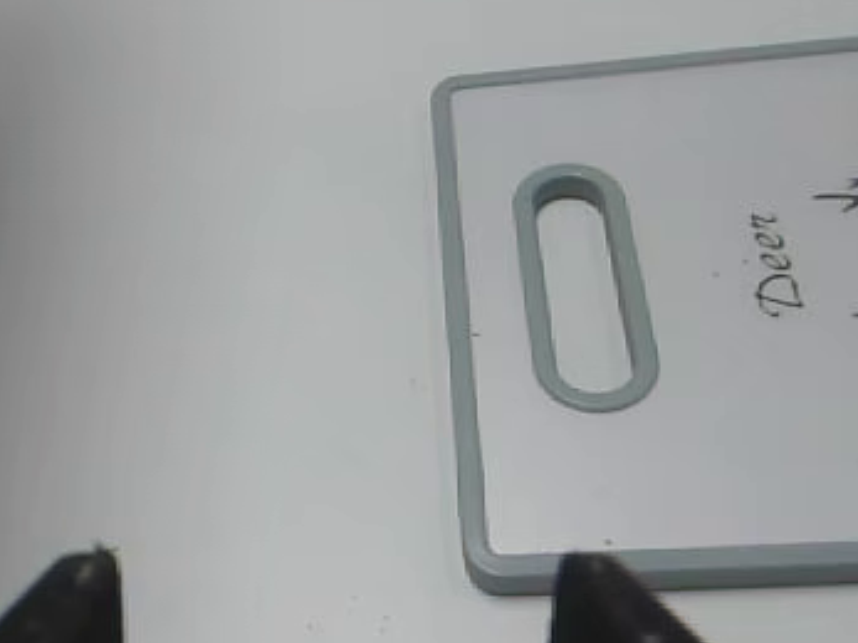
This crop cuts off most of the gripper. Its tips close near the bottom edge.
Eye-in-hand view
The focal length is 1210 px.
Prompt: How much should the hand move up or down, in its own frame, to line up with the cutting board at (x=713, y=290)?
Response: Go 6.6 cm down.

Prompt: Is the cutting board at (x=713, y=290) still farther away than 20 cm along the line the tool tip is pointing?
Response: Yes.

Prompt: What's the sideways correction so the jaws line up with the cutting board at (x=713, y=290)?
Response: 13.3 cm right, approximately.

